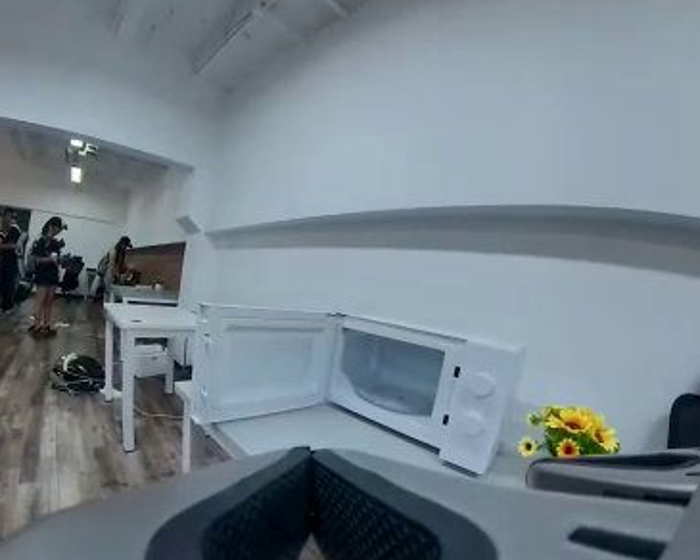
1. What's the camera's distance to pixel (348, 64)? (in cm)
About 170.5 cm.
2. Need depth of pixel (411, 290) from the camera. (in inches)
Roughly 56.5 in.
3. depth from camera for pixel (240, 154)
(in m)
2.361 m from the camera.
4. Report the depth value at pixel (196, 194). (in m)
I'd estimate 2.591 m.
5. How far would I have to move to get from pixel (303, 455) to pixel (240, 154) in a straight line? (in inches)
Close to 107.1 in.
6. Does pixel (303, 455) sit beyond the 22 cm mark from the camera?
No
